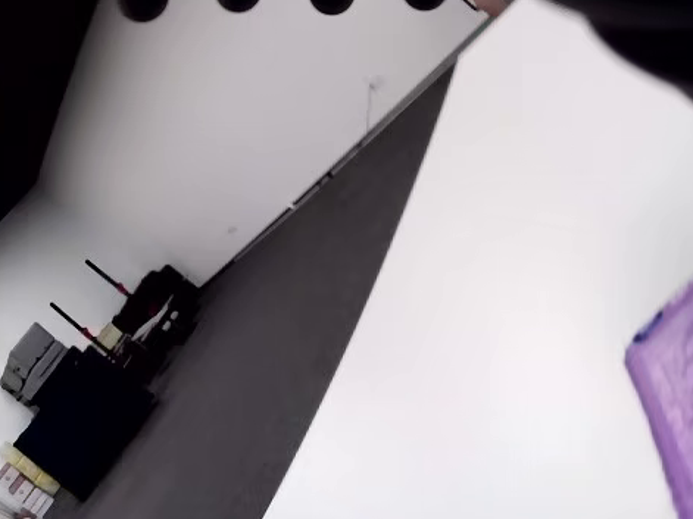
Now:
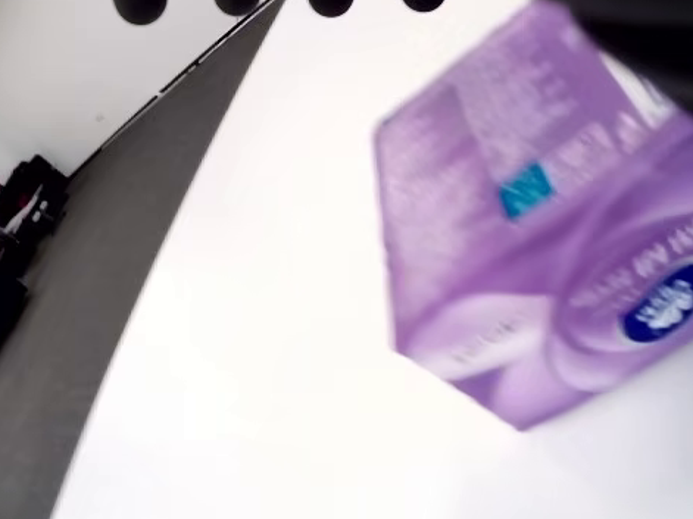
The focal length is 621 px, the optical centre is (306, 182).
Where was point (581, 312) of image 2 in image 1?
out of view
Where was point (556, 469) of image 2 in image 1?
out of view
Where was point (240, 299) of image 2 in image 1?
[418, 456]
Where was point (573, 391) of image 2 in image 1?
out of view
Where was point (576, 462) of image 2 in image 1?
out of view
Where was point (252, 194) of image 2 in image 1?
[425, 343]
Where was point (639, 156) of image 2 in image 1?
out of view
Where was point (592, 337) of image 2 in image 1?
out of view
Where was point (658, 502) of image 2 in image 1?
out of view
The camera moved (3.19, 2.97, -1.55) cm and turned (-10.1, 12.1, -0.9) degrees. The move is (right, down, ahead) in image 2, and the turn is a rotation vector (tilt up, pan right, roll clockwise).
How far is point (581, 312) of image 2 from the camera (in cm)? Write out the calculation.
Match in image 1: out of view, so can't triangulate
Depth ~ 13.5 cm
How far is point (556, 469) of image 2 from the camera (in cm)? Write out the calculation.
Match in image 1: out of view, so can't triangulate
Depth ~ 15.9 cm
